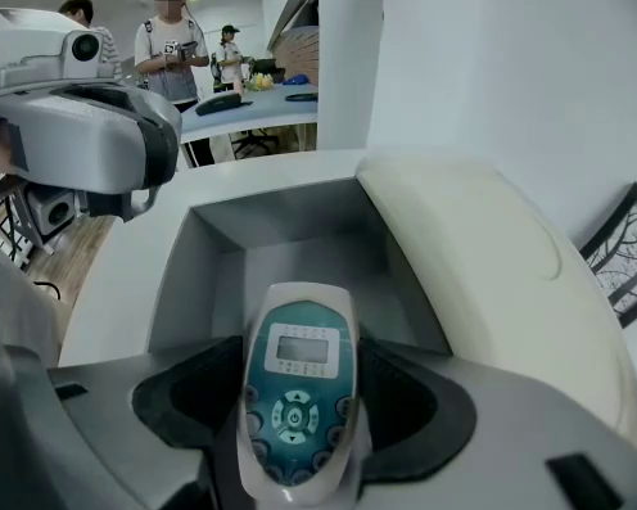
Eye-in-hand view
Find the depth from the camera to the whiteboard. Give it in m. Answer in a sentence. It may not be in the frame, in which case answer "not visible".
not visible
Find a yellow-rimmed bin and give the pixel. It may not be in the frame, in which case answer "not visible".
not visible
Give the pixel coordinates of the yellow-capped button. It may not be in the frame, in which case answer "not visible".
not visible
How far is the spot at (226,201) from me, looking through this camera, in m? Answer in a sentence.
Relative to the camera, the spot at (226,201) sits at a depth of 0.121m.
